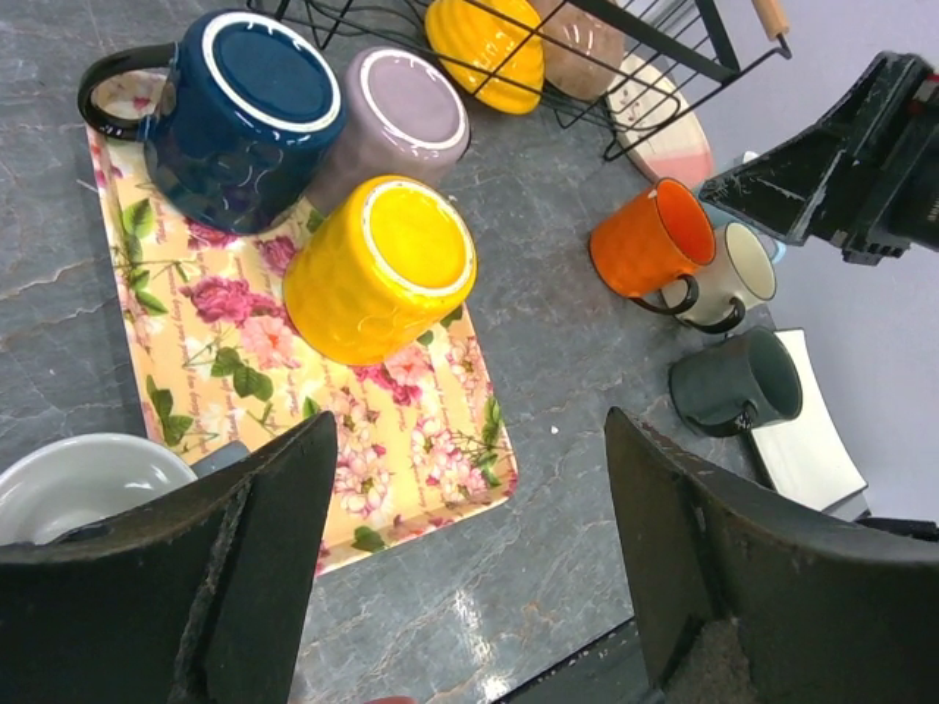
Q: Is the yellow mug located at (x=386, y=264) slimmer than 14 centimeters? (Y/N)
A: Y
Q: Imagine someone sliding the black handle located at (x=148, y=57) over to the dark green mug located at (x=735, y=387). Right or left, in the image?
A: right
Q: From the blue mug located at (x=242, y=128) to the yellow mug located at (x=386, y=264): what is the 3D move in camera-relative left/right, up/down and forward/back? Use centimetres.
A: right 6.5 centimeters, down 6.2 centimeters and forward 2.0 centimeters
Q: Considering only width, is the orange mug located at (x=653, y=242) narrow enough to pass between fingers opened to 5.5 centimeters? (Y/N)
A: N
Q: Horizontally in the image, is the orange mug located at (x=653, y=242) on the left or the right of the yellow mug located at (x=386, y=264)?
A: right
